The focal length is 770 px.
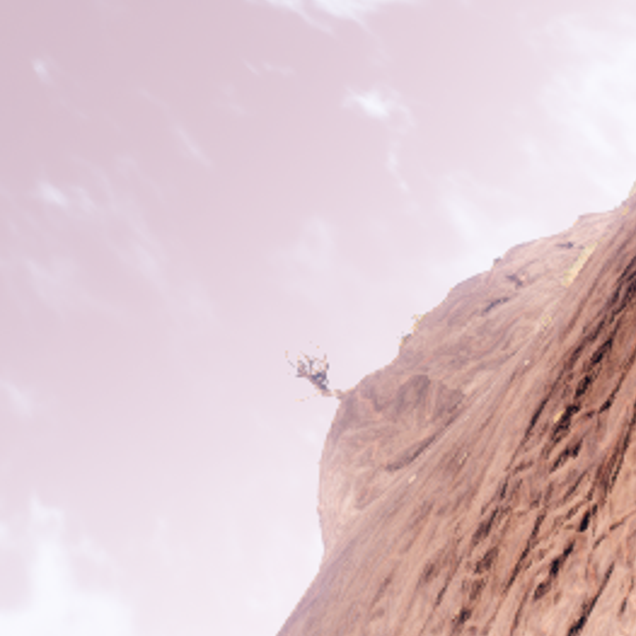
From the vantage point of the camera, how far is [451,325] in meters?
33.3

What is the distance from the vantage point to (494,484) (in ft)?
35.7

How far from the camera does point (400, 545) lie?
15269 mm

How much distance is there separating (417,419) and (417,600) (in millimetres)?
17632

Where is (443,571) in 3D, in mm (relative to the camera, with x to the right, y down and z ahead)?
(1981, 3746, 11615)

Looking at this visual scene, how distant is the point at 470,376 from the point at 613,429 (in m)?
20.4

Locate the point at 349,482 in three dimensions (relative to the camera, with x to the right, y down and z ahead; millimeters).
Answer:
(1550, 6262, 30660)

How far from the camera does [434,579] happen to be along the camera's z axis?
39.5ft

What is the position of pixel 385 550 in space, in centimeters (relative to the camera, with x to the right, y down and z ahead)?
(156, 471, 1621)

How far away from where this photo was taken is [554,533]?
789 centimetres

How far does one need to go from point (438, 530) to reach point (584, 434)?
5.40 meters

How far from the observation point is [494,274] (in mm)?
35337

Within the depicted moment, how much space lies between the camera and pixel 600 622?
603cm

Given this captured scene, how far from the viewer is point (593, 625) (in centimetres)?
617

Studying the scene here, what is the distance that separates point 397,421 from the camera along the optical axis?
101ft

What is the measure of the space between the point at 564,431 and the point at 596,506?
182 centimetres
